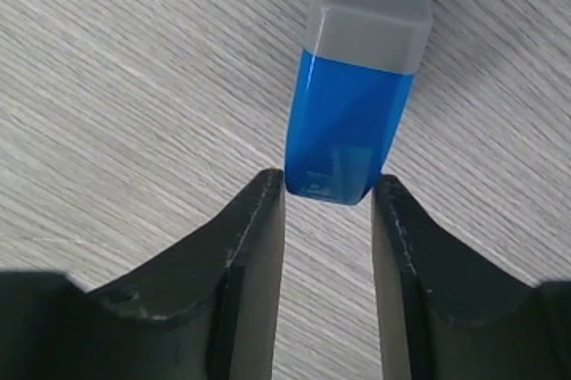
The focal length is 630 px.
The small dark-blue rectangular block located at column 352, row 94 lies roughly 4.1 centimeters from the fingertips.
